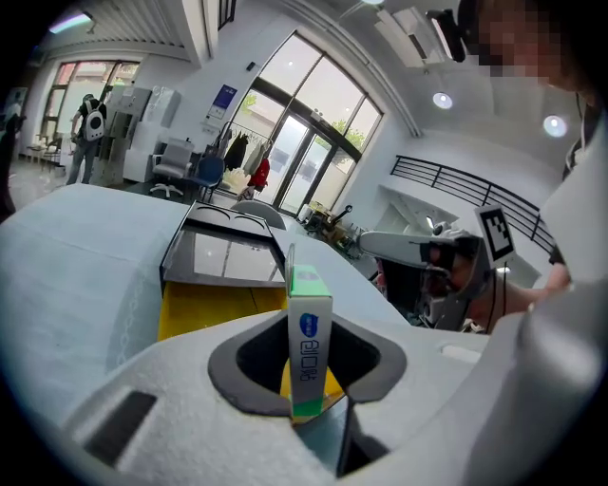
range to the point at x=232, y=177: 3.02 metres
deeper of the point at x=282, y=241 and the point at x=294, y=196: the point at x=294, y=196
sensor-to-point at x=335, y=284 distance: 0.48 metres
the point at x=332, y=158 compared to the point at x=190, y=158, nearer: the point at x=190, y=158
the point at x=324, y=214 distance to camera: 3.74 metres
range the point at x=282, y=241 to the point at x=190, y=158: 2.70 metres
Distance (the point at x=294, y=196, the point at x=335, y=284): 3.73 metres
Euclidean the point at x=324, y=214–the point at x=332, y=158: 1.62 metres
